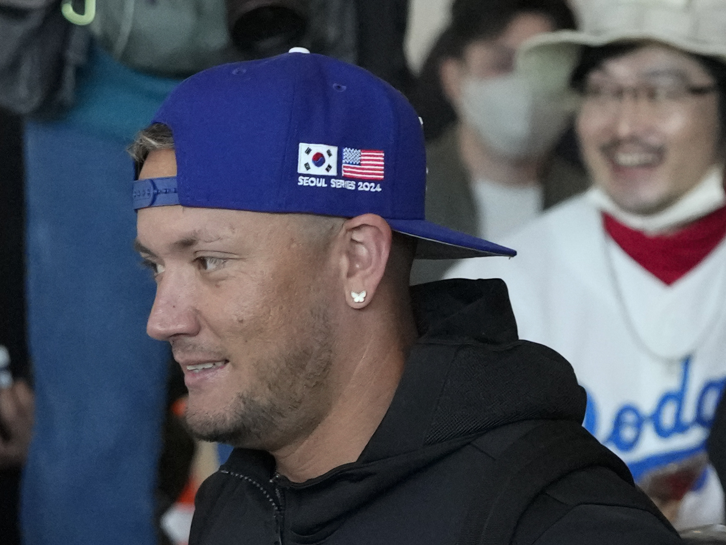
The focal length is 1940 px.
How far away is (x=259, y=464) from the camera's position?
246 cm

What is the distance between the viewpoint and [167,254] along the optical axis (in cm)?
227

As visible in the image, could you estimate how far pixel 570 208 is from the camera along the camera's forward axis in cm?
443

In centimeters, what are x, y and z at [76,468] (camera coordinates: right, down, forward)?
(-72, 49, 486)

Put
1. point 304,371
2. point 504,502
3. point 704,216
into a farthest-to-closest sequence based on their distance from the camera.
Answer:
point 704,216 > point 304,371 > point 504,502

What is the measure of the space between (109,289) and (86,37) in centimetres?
62

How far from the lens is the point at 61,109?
482cm

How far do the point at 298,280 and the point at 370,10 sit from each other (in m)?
2.48

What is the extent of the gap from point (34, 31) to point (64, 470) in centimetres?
109

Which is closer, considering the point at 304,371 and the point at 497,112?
the point at 304,371

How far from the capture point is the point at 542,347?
227cm

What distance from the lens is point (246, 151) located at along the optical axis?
221cm

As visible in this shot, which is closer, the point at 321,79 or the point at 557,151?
the point at 321,79

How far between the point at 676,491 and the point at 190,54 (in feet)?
5.04

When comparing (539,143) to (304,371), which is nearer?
(304,371)

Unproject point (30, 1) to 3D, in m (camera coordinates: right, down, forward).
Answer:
(-0.81, -0.66, 4.70)

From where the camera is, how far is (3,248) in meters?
4.82

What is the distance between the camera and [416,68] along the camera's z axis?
4.56 meters

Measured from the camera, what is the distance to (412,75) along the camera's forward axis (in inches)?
180

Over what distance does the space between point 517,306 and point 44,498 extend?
132 cm

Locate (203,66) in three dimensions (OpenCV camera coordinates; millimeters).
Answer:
(-385, -496, 4669)

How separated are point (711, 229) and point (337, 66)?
205 cm

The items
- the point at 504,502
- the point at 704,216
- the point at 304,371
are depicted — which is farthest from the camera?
the point at 704,216
